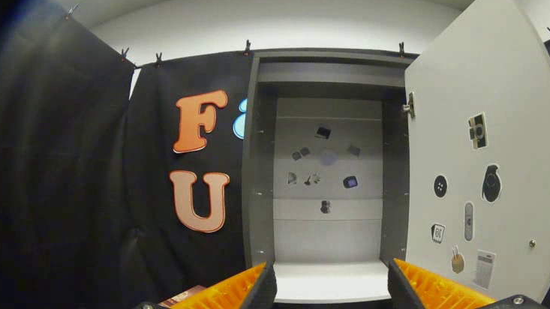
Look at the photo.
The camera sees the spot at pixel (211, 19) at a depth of 1503 mm.
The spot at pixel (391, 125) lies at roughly 634 mm from the camera.
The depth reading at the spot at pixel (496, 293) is 138 mm.
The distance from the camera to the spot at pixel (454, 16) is 1394 mm.
